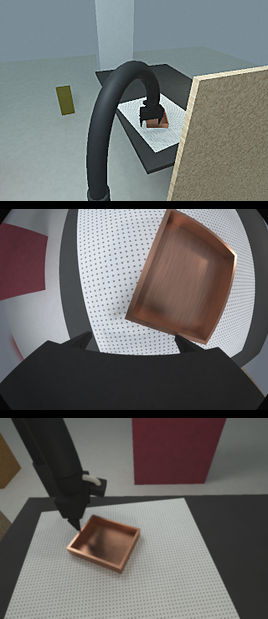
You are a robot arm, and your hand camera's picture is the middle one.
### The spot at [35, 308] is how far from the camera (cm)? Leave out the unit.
104.4

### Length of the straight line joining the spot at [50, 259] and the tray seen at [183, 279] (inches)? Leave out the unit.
59.9

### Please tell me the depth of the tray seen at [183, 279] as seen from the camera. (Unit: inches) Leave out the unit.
5.0

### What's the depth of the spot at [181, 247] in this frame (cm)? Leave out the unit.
11.3

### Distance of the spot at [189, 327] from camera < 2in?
Nope

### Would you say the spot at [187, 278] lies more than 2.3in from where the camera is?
Yep

